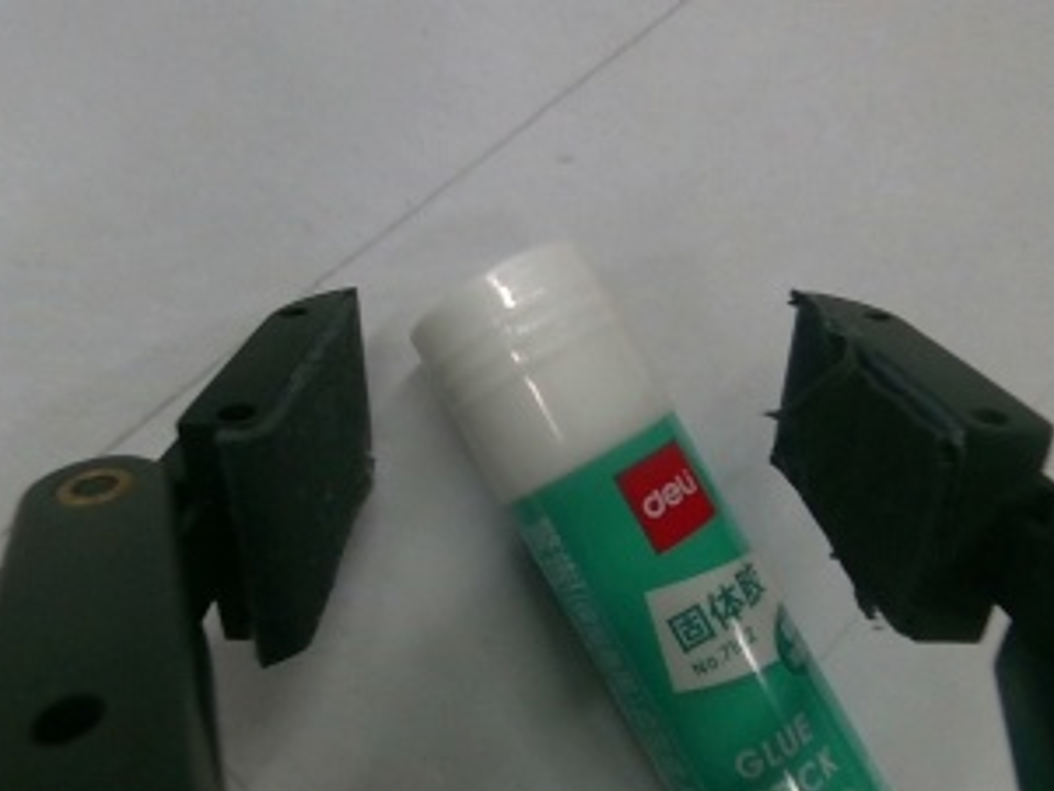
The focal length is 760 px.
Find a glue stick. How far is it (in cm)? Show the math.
Location: (642, 561)
Opposite edges: (571, 622), (738, 527)
Apparent size = √((738 - 571)² + (622 - 527)²) = 192 px
Actual size ≈ 2.4 cm
Depth = focal length × actual size / apparent size = 760 × 2.4 / 192 = 9.5 cm
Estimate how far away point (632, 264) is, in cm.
11.9
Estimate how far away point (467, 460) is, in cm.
11.0
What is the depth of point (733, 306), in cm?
12.1
